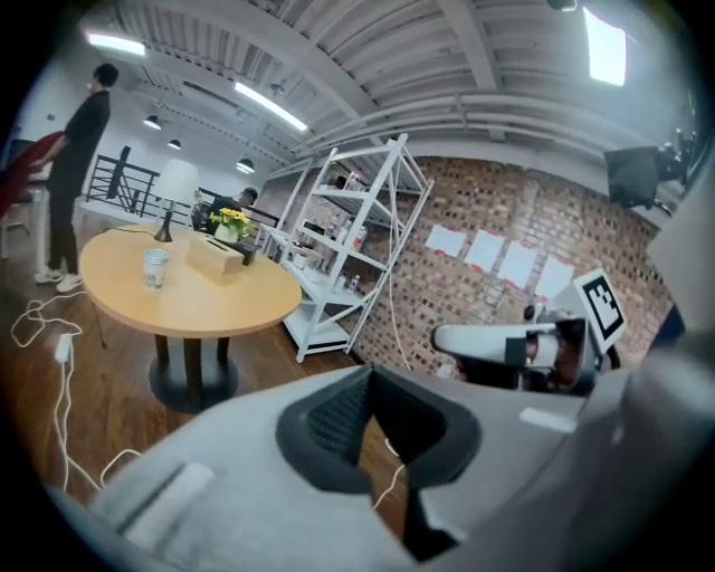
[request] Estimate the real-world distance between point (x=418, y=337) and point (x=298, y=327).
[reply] About 101.5cm apart.
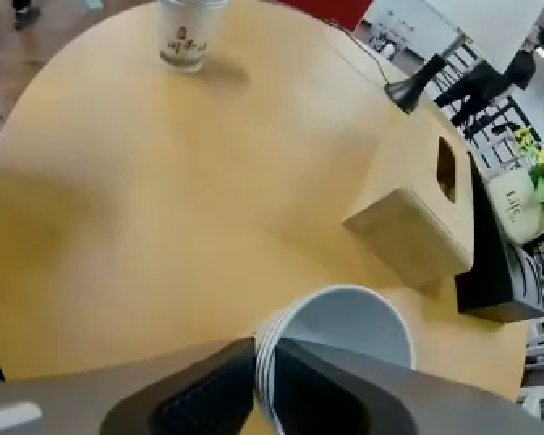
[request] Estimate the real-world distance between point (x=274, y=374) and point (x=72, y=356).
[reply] About 12.4cm apart.
